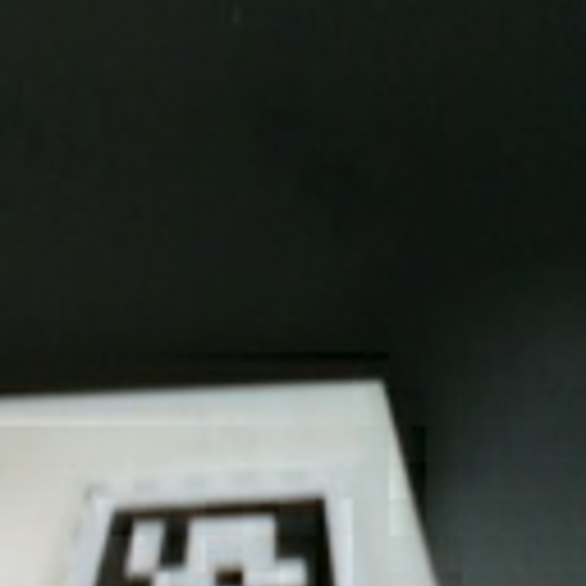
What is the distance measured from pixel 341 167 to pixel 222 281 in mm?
17

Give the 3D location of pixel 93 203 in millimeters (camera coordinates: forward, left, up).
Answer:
(87, 24, 6)

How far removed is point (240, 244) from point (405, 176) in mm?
21

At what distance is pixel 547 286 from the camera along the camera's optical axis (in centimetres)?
9.2

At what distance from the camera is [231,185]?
88mm

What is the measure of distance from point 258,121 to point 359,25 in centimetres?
1.4

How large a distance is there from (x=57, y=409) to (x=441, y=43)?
5.3 centimetres

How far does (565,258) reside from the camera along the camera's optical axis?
9.2cm

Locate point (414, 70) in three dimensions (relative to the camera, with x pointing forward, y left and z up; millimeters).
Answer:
(87, -15, 15)

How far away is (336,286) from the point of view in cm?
9.0

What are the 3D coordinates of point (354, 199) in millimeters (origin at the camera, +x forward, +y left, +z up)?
(89, -8, 6)

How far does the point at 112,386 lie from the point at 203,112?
2.2cm

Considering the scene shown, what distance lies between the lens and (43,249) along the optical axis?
0.09m

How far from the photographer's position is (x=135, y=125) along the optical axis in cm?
8.6

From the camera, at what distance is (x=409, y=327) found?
0.300ft

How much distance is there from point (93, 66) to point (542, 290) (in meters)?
0.06

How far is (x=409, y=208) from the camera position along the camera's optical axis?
90 millimetres

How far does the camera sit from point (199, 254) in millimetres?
88
